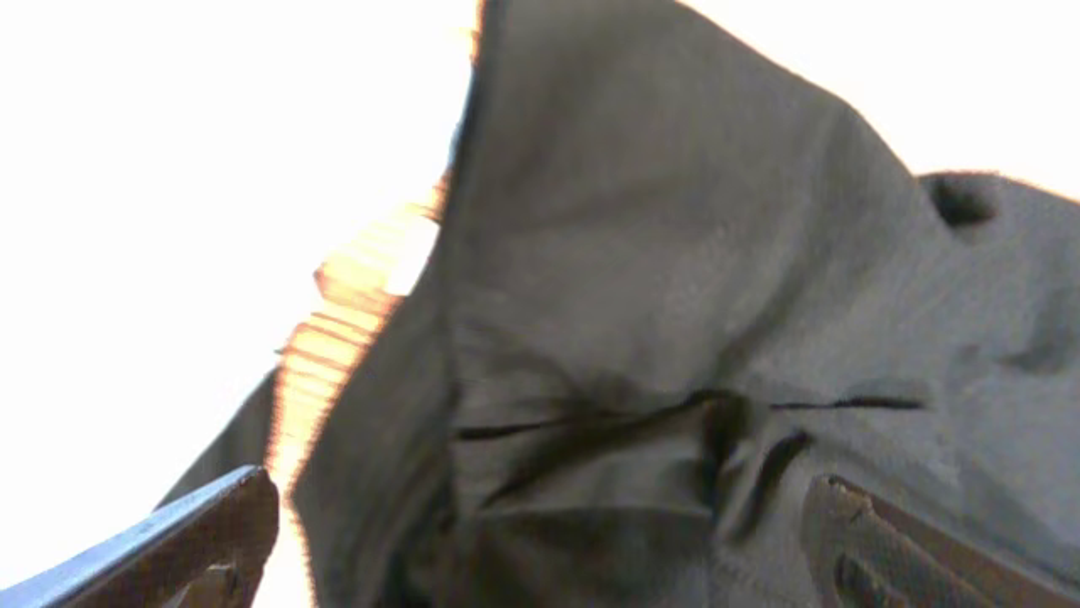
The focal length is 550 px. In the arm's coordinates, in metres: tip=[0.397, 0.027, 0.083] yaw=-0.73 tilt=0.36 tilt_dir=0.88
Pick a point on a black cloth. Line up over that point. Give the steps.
Black cloth: pixel (726, 314)
Going straight down, the gripper lands at: (543, 378)
Gap right in the picture ~ 0.060 m
Gap up in the picture ~ 0.023 m
Picture right, in the arm's axes = (cos(yaw), sin(yaw)) = (cos(-0.73), sin(-0.73)) = (0.745, -0.667)
Picture up, in the arm's axes = (-sin(yaw), cos(yaw)) = (0.667, 0.745)
Move = gap right * picture right + gap up * picture up = 0.060 * (0.745, -0.667) + 0.023 * (0.667, 0.745) = (0.060, -0.023) m
Goal = tip + move = (0.397, 0.027) + (0.060, -0.023) = (0.457, 0.004) m
Length of the move = sqrt(0.060**2 + (-0.023)**2) = 0.064 m
Lined up already (within 0.02 m)? 0.064 >= 0.02, so no
